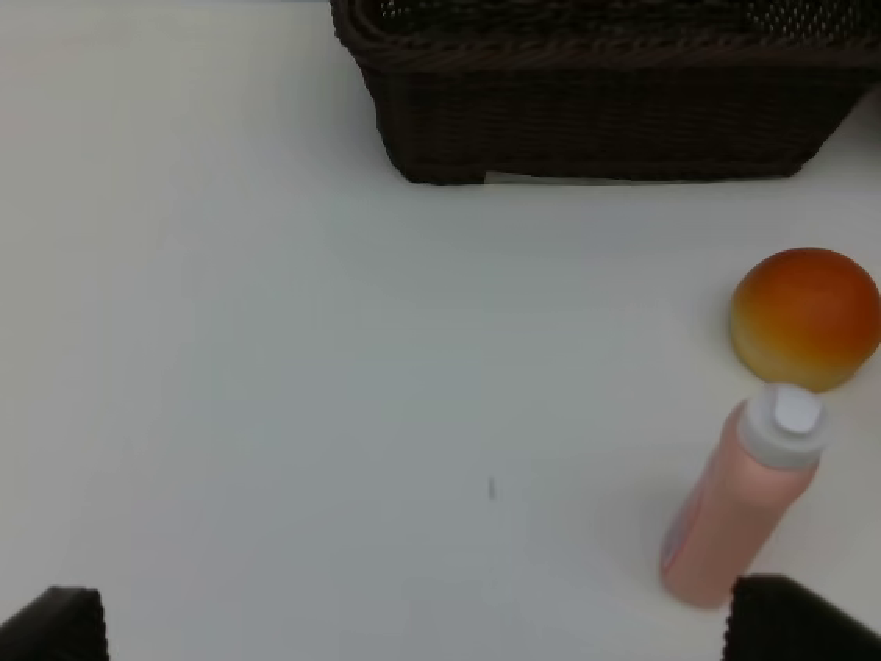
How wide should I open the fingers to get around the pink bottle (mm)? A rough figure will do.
Approximately 28 mm.
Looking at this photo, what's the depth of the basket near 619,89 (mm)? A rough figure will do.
Approximately 479 mm.
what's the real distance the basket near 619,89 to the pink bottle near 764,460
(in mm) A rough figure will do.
Approximately 243 mm.
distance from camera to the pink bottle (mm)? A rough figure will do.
Approximately 304 mm.
